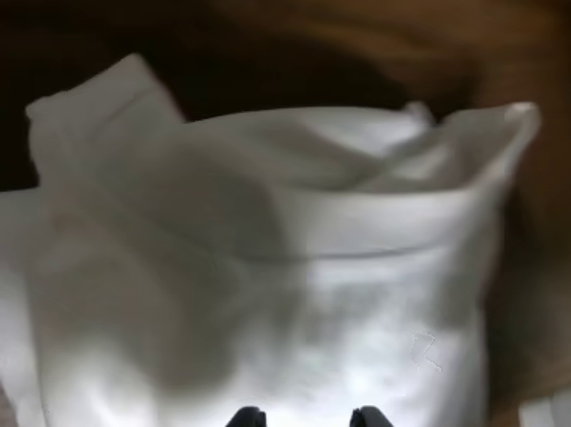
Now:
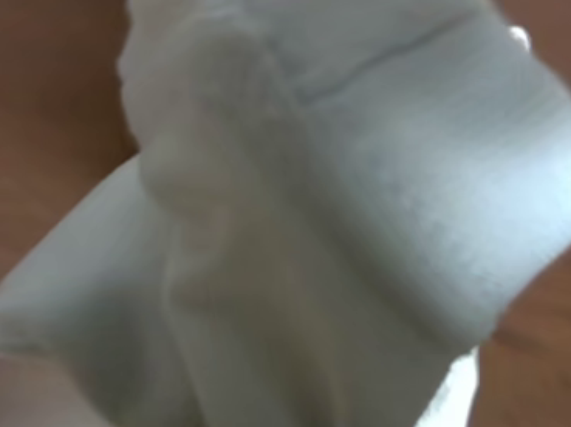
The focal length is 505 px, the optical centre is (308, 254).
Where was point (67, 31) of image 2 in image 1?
out of view
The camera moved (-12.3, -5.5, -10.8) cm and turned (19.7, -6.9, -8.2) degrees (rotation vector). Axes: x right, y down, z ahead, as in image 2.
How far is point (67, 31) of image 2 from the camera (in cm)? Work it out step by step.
Match in image 1: out of view, so can't triangulate
Depth: about 20.5 cm
